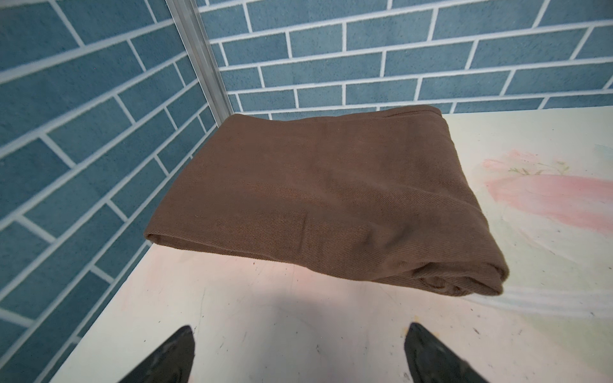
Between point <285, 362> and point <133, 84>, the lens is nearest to point <285, 362>.
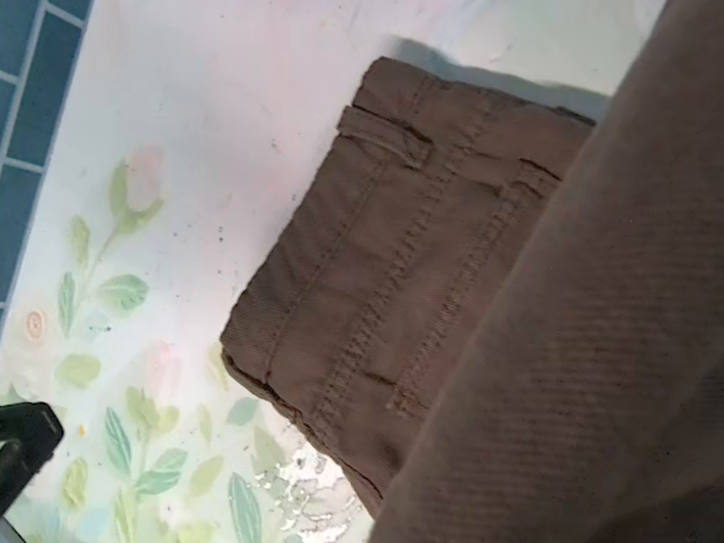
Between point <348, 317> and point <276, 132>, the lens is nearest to point <348, 317>.
